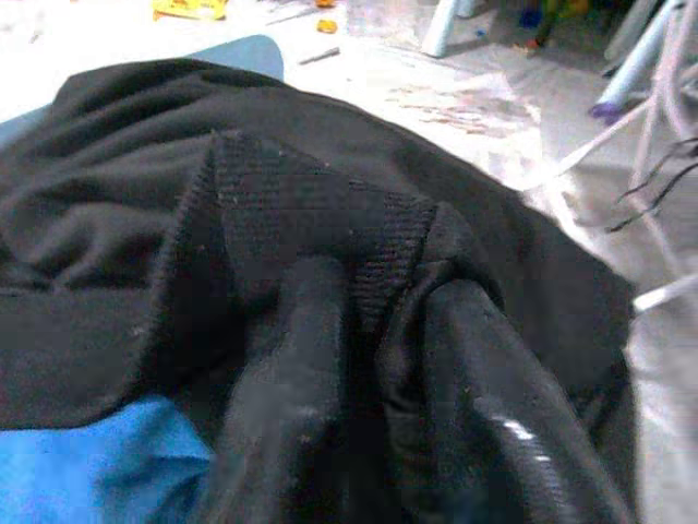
Tell me: the point at x=278, y=371 or the point at x=43, y=290, which is nearer the camera?
A. the point at x=43, y=290
B. the point at x=278, y=371
Answer:
B. the point at x=278, y=371
Guess how far the point at x=267, y=386 is from the lens.
A. 106 mm
B. 60 mm
Answer:
B. 60 mm
Work out how much farther the point at x=654, y=385 lies from the camera than the point at x=205, y=240 does.
A. 821 mm
B. 2318 mm
C. 1379 mm
D. 3895 mm
Answer:
A. 821 mm
Find the distance between the point at x=43, y=290 and the point at x=654, y=385.
A. 1088 mm
B. 667 mm
C. 1773 mm
D. 2890 mm
Answer:
A. 1088 mm
how far is it the point at x=200, y=182 to the point at x=205, y=240
Measure in mm.
Answer:
12 mm
What's the depth of the point at x=208, y=284 in this frame?
A. 48 mm
B. 25 mm
C. 95 mm
Answer:
C. 95 mm
the camera and the point at x=200, y=182 less than 200 mm apart?
A. No
B. Yes
Answer:
B. Yes
how far between the point at x=208, y=284 and the point at x=278, y=371
A. 40 mm
B. 60 mm
Answer:
A. 40 mm
